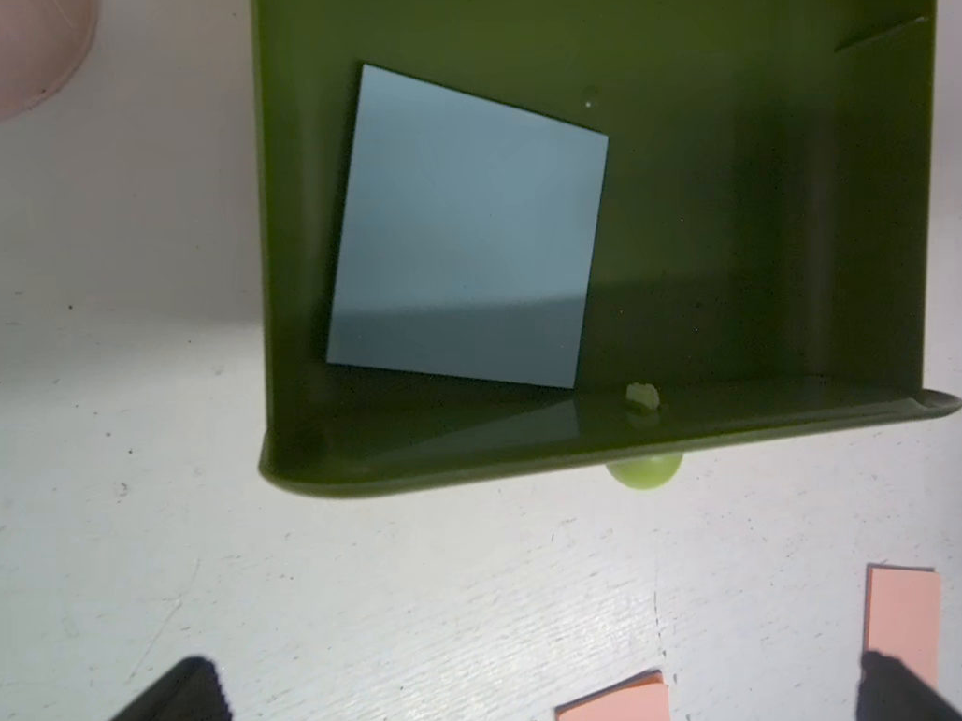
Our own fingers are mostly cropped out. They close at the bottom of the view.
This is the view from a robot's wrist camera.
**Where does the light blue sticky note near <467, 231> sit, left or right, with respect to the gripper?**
Left

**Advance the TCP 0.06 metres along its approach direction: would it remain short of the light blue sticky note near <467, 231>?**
Yes

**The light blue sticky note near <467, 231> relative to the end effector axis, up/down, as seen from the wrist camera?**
Up: 0.030 metres

